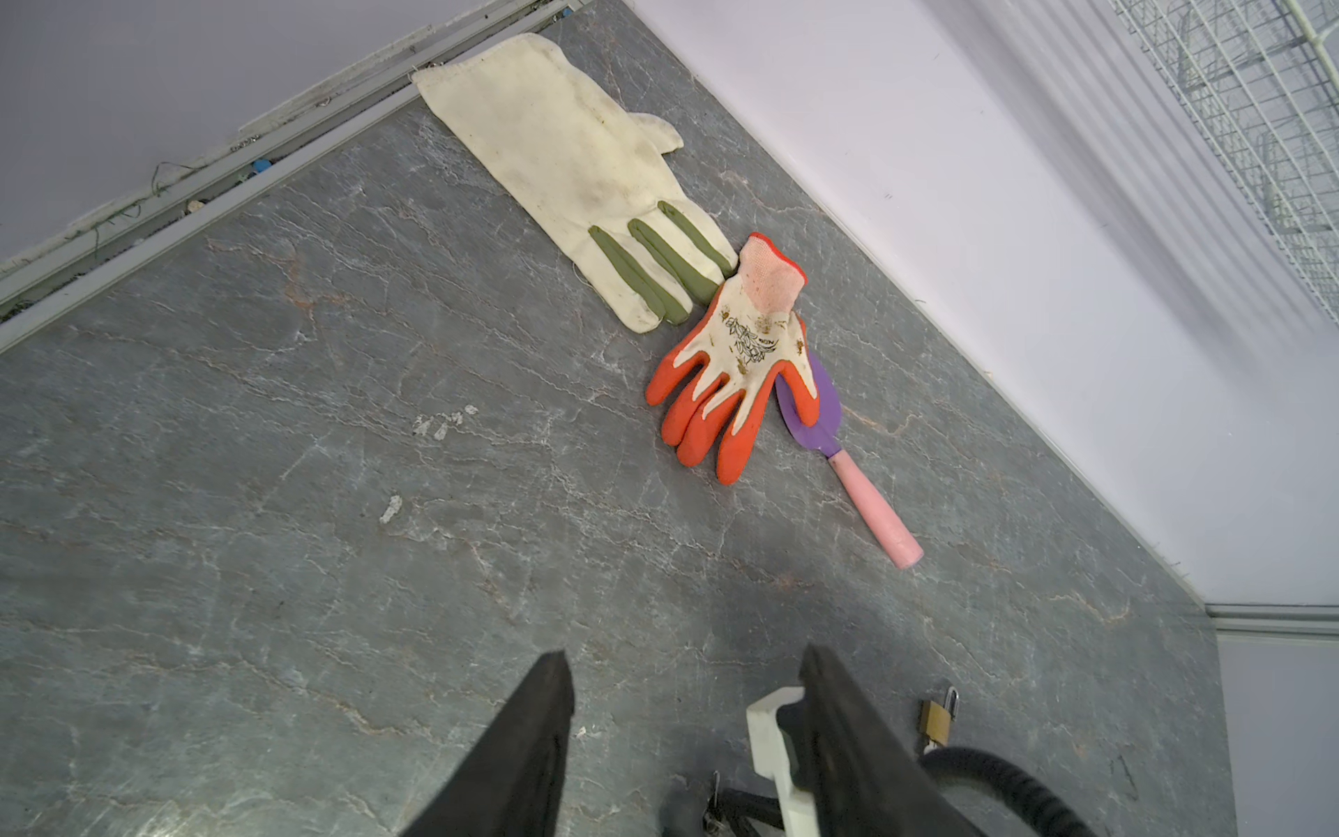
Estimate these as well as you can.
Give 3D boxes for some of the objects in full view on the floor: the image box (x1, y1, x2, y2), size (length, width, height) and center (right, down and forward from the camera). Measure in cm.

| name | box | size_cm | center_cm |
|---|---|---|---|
| cream and green glove | [412, 34, 738, 333] | [24.9, 16.5, 1.8] | [-5.0, -19.0, 38.9] |

